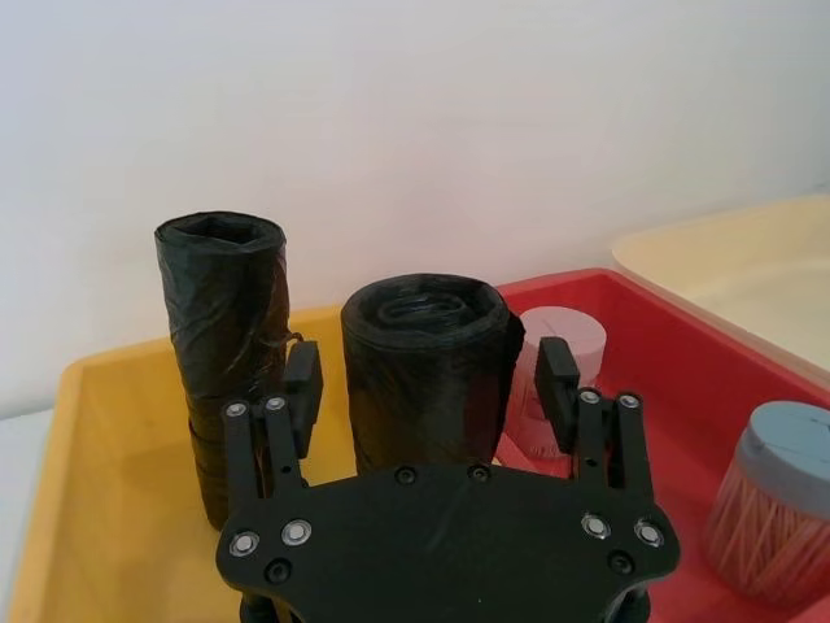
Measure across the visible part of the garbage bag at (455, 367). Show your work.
Real size ≈ 5.3 cm
Edge pixels: (347, 377), (515, 362)
Size in pixels = √((515 − 347)² + (377 − 362)²) = 169 px
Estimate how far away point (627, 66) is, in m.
0.453
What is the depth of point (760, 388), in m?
0.310
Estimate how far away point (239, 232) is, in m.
0.225
